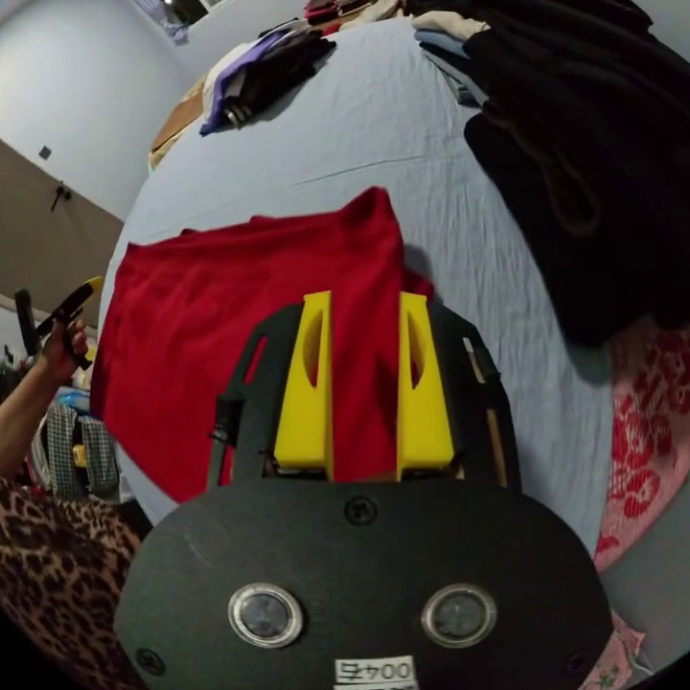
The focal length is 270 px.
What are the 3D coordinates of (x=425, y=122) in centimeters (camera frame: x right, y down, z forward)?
(9.7, -27.7, 24.9)

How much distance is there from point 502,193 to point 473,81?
17.5 cm

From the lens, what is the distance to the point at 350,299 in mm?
224

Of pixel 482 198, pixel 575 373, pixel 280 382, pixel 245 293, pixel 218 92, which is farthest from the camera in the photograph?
pixel 218 92

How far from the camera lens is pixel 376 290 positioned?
0.22 metres

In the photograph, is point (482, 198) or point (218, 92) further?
point (218, 92)

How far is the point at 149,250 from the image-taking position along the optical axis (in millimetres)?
388

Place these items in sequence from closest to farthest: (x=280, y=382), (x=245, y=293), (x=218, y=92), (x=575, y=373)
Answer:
(x=280, y=382) → (x=575, y=373) → (x=245, y=293) → (x=218, y=92)

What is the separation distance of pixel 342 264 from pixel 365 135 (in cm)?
20.4

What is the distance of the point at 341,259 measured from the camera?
23.7 cm

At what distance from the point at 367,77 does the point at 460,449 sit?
54.1 cm

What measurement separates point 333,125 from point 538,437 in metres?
0.45

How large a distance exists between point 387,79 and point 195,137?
20.61 inches

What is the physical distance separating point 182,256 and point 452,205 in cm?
36.9

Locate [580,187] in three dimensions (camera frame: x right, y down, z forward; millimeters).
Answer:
(139, -89, 99)

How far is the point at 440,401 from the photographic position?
0.07 metres

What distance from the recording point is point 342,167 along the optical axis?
281 mm

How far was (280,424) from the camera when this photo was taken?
0.235 feet

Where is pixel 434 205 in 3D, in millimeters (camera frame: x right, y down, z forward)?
(87, -136, 228)

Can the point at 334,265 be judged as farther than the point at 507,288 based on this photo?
Yes

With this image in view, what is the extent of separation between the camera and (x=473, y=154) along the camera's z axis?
212 millimetres

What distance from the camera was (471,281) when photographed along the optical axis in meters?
0.20

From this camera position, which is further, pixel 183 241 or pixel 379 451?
pixel 183 241
